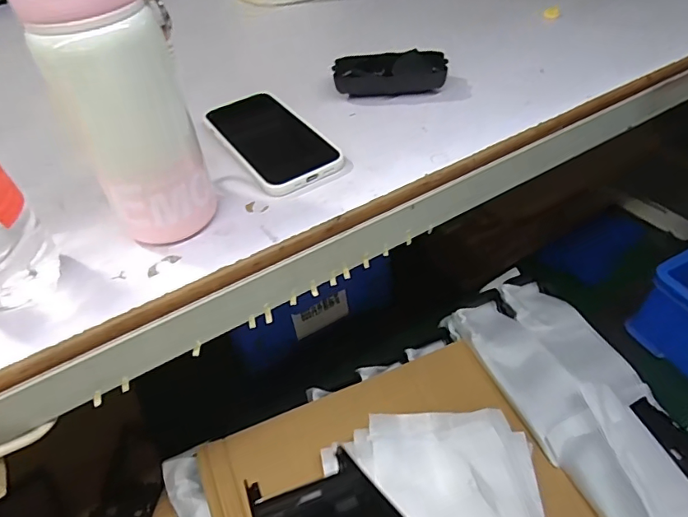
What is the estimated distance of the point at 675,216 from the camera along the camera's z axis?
1037 mm

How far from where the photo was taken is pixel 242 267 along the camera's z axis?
344 mm

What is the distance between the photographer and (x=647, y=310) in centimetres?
78.6

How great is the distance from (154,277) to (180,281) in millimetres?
21

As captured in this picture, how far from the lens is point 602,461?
1.929ft

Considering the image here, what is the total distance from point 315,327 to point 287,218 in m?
0.48

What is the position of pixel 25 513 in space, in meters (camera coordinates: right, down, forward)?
(-0.434, 0.348, 0.666)

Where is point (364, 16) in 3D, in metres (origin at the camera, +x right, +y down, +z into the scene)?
(0.029, -0.345, 0.695)

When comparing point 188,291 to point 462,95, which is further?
point 462,95

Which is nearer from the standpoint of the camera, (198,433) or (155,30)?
(155,30)

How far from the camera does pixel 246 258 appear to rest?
13.58 inches

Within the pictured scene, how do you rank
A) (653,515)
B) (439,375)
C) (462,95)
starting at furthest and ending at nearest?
(439,375), (653,515), (462,95)

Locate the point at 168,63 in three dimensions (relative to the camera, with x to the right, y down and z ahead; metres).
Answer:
(-0.110, -0.122, 0.306)

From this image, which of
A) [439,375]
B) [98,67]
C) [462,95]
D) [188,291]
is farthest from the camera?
[439,375]

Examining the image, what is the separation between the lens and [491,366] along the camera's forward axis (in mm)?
710

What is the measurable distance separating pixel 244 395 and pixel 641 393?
1.929 ft

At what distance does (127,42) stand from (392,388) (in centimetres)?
58.1

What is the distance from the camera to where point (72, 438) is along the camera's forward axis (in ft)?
2.30

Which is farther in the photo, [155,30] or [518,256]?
[518,256]

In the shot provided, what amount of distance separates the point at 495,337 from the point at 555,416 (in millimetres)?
137

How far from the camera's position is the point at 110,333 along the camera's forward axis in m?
0.32

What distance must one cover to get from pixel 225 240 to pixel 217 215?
0.03 metres

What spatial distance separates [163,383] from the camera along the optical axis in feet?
2.47
